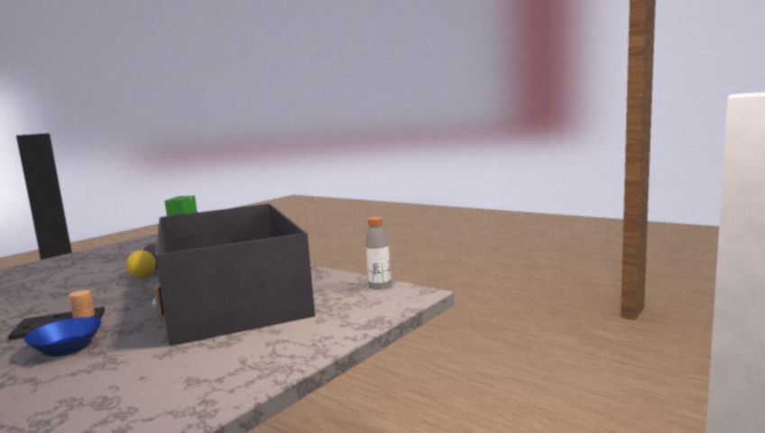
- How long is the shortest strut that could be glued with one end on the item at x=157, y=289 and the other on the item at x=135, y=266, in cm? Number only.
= 27
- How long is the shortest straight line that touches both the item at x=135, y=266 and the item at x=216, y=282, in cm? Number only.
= 8
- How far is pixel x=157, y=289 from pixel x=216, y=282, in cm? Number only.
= 19
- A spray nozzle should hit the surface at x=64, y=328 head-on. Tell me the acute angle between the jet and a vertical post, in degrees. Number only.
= 52
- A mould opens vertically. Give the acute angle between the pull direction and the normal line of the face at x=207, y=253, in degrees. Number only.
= 90
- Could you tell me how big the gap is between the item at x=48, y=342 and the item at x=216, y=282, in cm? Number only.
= 11
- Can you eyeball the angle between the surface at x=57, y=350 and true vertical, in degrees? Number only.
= 39
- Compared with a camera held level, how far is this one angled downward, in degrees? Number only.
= 11
